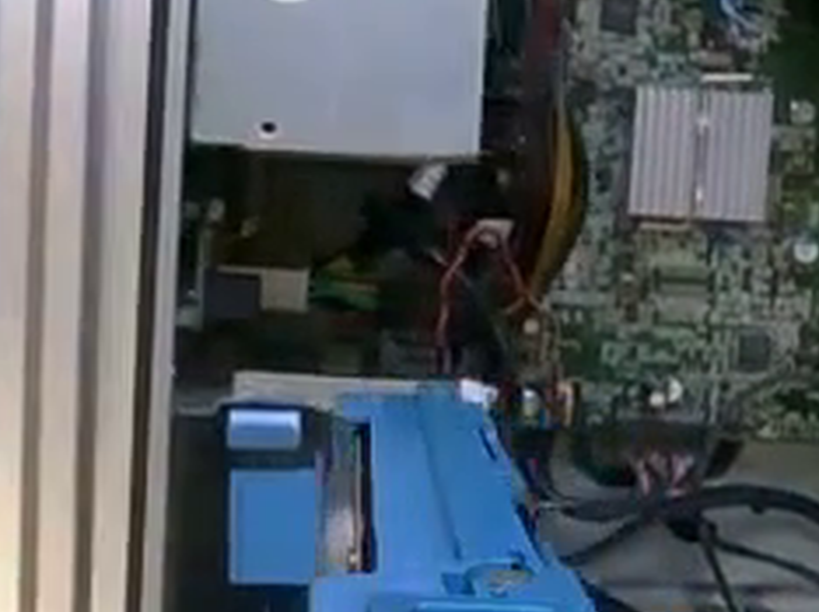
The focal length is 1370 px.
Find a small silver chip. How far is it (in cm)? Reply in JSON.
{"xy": [701, 138], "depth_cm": 43.5}
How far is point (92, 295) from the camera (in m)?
0.475
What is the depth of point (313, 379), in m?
0.312
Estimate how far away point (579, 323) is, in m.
0.447
